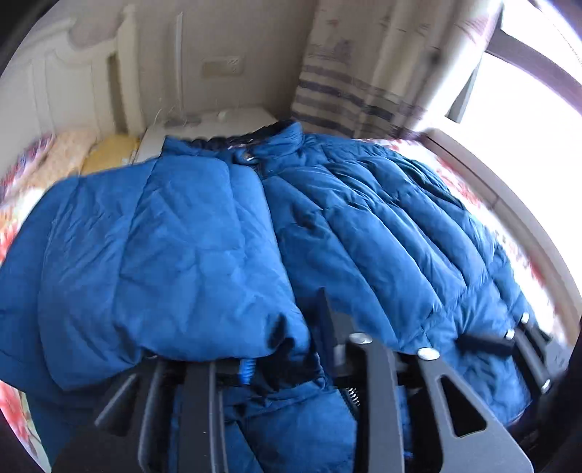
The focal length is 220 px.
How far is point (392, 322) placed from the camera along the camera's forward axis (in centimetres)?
12.8

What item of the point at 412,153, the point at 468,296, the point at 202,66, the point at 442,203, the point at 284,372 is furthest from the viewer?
the point at 202,66

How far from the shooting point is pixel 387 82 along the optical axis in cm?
44.7

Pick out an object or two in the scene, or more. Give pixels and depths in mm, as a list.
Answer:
- blue padded jacket (382, 236): 165 mm
- bed (456, 181): 354 mm

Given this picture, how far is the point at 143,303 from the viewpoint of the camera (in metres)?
0.080

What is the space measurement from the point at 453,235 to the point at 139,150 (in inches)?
31.65

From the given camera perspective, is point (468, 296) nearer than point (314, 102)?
Yes

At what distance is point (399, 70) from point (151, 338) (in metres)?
0.645

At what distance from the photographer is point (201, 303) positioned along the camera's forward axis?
0.272 ft

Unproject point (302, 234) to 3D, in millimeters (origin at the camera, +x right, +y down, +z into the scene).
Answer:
(8, -4, 166)

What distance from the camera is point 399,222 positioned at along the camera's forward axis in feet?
0.606

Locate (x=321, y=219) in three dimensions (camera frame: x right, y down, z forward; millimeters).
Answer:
(23, -16, 174)

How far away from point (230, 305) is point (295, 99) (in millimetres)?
807

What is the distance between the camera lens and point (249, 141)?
27.6 cm

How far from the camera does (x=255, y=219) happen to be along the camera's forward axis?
0.143m

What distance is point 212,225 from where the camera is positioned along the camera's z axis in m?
0.128

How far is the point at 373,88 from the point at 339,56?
0.189 metres

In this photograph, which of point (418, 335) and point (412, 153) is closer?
point (418, 335)
